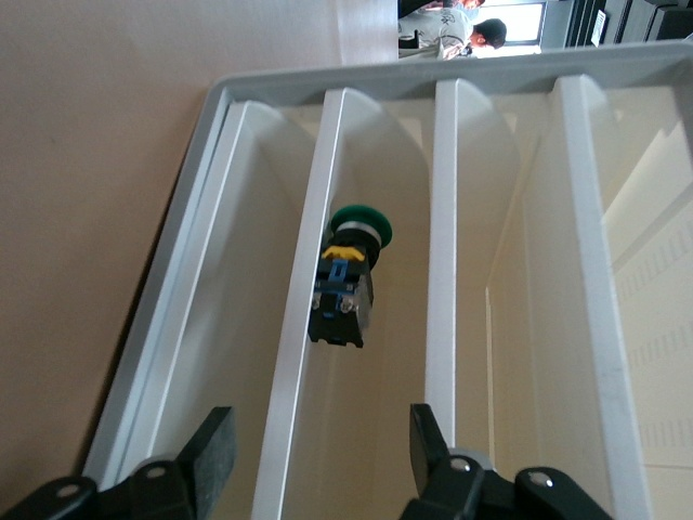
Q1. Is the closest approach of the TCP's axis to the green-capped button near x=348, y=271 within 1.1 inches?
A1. no

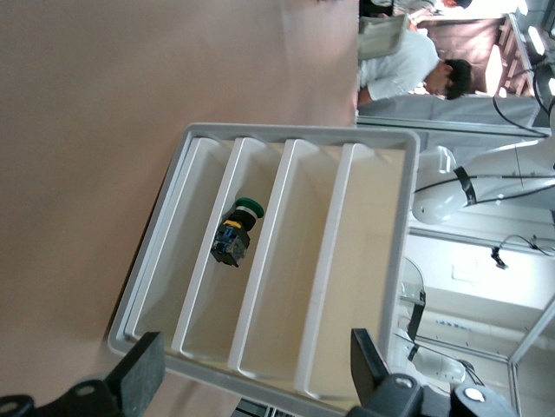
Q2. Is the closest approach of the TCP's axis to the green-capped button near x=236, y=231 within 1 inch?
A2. no

